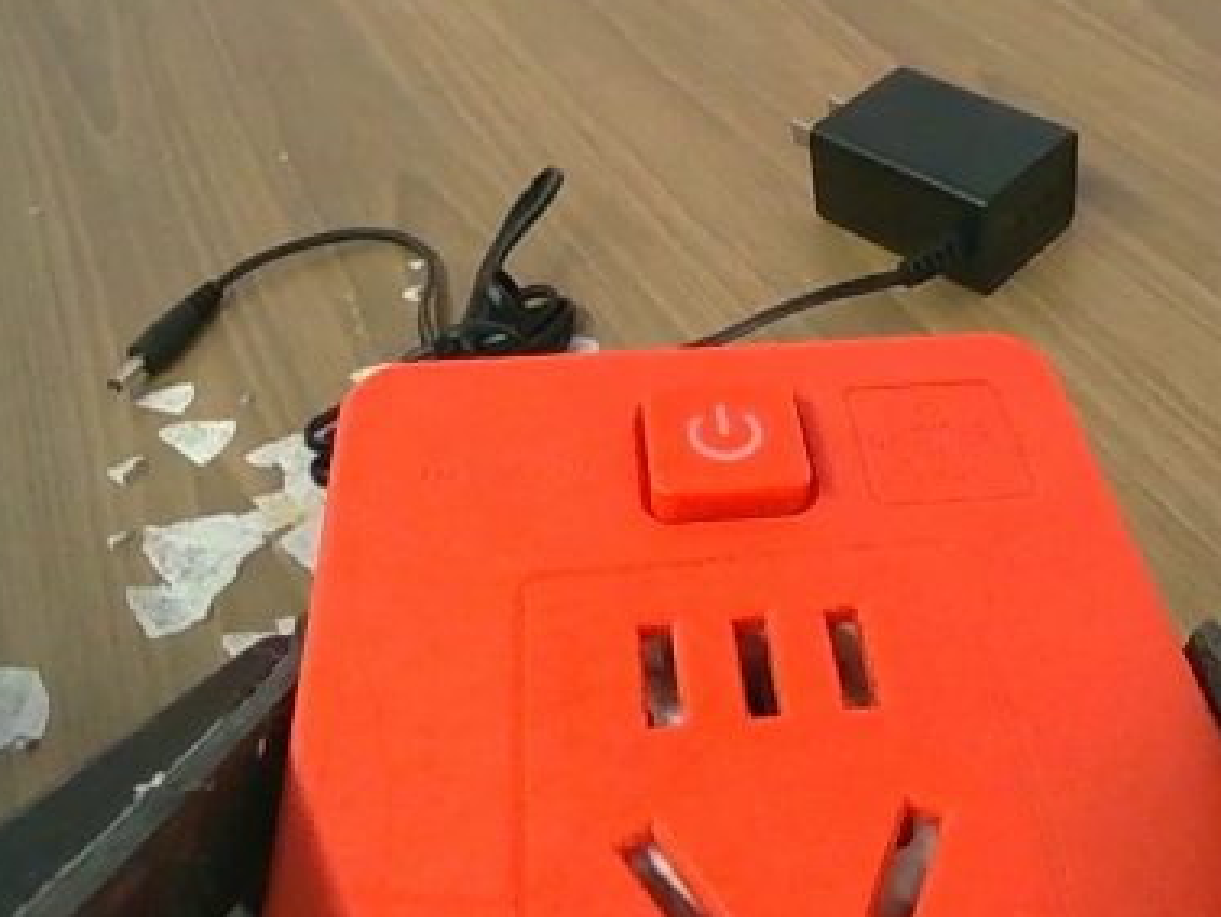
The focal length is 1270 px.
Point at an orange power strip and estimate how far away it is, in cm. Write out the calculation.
Location: (749, 701)
Endpoints: (299, 693), (1199, 693)
Span in pixels = 1199 - 299 = 900 px
True span ≈ 5.6 cm
Depth = focal length · true span / span in pixels = 1270 · 5.6 / 900 = 7.9 cm
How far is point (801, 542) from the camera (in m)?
0.087
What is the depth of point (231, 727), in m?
0.076
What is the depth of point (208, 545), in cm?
24.0
